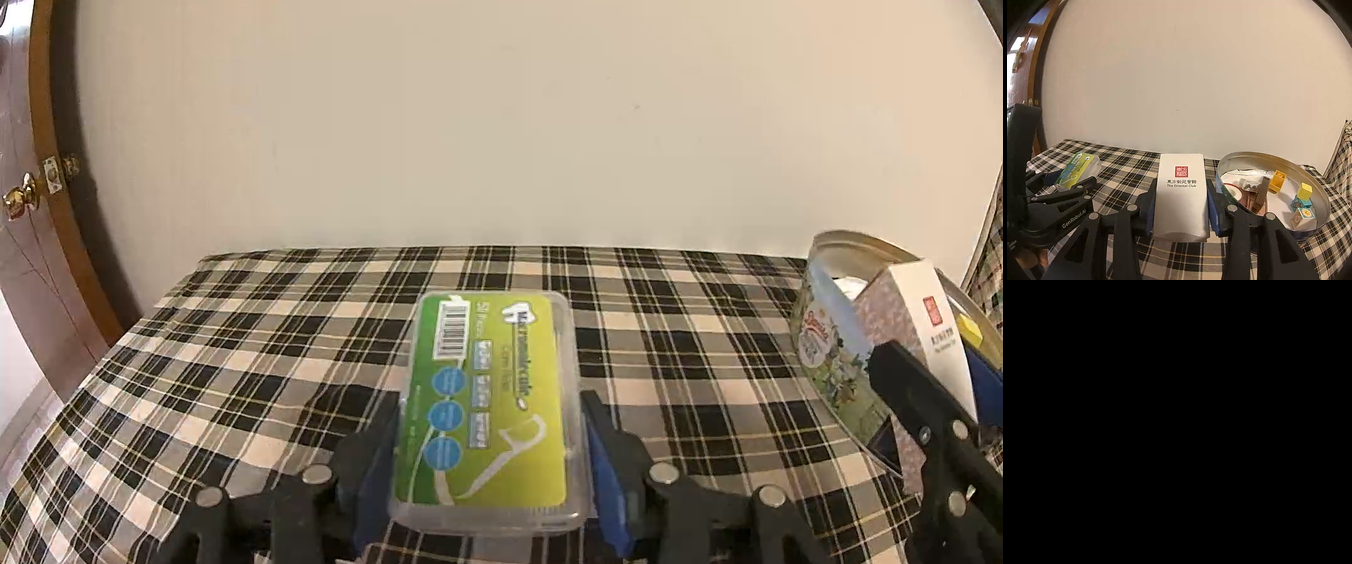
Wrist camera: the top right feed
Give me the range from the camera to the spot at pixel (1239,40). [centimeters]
about 24.8cm
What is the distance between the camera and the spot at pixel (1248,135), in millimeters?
about 358mm
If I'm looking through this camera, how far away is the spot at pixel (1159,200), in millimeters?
about 98mm
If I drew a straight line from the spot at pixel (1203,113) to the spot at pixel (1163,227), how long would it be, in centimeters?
about 31.7cm
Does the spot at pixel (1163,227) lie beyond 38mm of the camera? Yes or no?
yes
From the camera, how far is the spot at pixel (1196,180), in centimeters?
about 10.9cm
